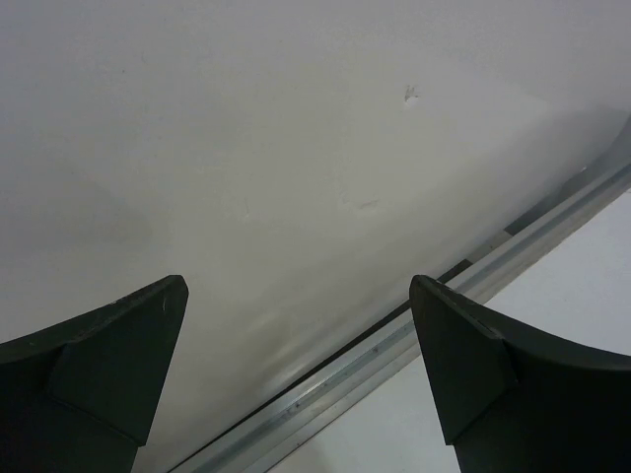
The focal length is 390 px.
> Length of the straight line joining point (x=222, y=213) and point (x=485, y=254)? Give it in mm.
271
> Length of the straight line joining point (x=91, y=323) and point (x=532, y=384)? Give it in mm.
99
> Length of the straight line joining point (x=416, y=243) and point (x=354, y=362)? Give it in mm.
114
